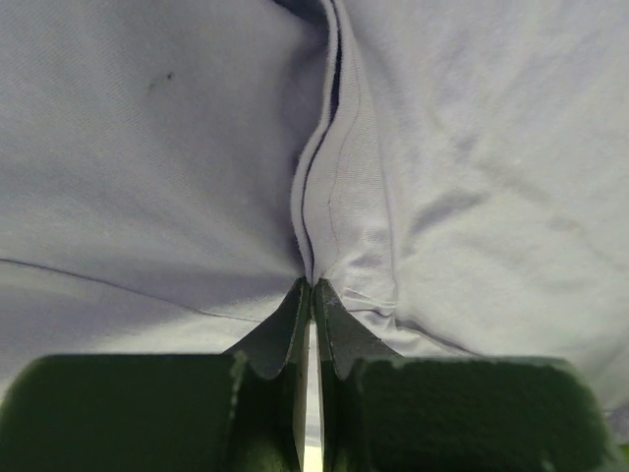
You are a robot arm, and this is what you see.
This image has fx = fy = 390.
Input: Looking at this photo, what's the depth of the spot at (332, 139), in cm? Digits only.
Output: 14.5
Input: distance from camera to the spot at (376, 282), in cm? Digits only.
Output: 19.0
Input: Can you measure the spot at (376, 282) to the spot at (94, 278), in cm? Digits only.
Output: 12.6
